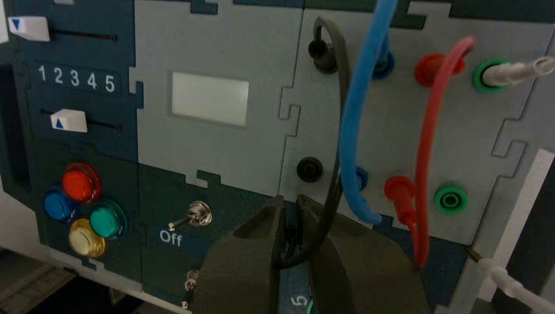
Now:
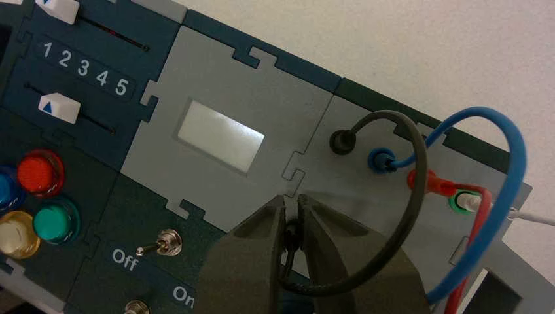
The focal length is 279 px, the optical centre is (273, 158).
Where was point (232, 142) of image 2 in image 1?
[221, 100]
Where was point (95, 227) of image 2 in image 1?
[139, 217]
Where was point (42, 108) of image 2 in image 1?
[55, 127]
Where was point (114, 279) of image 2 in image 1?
[169, 256]
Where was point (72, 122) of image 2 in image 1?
[85, 130]
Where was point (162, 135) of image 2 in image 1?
[159, 115]
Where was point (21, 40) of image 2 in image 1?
[22, 73]
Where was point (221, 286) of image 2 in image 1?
on the gripper
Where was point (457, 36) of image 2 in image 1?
out of view
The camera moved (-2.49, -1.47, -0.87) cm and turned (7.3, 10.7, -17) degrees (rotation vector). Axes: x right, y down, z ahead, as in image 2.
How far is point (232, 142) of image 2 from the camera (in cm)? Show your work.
Match in image 1: (221, 100)
Lens distortion: small
Corrected for the turn = (221, 100) rotated by (-7.3, -10.7, 17) degrees = (182, 113)
Parallax in x = 182 − 232 = -50 px
Pixels from centre = 182 − 273 = -91 px
Depth = (focal length × move right − pixels from centre × move ahead) / parallax = (279 × (-2.49) − (-91) × (-0.87)) / (-50) = (-694.71 − 79.17) / (-50) = -773.88 / (-50) = 15.5 cm
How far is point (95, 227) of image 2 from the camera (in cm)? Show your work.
Match in image 1: (139, 217)
Lens distortion: small
Corrected for the turn = (139, 217) rotated by (-7.3, -10.7, 17) degrees = (43, 207)
Parallax in x = 43 − 95 = -52 px
Pixels from centre = 43 − 273 = -230 px
Depth = (focal length × move right − pixels from centre × move ahead) / parallax = (279 × (-2.49) − (-230) × (-0.87)) / (-52) = (-694.71 − 200.1) / (-52) = -894.81 / (-52) = 17.2 cm
